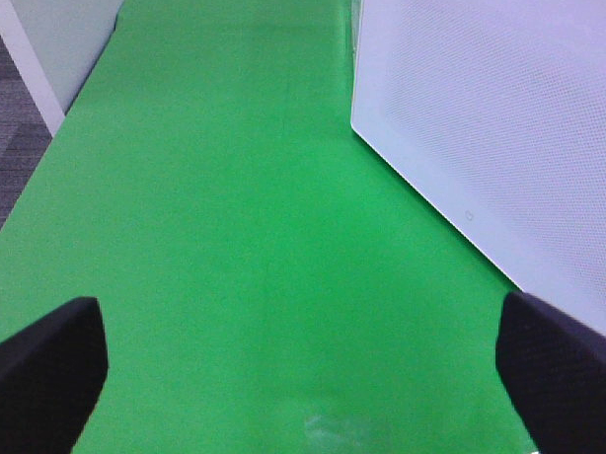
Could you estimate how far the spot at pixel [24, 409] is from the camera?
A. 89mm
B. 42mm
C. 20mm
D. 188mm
A
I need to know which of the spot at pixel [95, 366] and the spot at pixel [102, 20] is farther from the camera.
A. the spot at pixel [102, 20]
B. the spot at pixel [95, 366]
A
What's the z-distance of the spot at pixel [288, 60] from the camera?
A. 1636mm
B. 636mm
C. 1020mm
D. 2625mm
B
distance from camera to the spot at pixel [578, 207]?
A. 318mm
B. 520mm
A
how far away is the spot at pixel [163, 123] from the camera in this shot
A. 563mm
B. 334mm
A
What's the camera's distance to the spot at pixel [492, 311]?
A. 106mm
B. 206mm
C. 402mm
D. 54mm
C
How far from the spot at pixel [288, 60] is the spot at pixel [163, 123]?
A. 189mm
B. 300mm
A
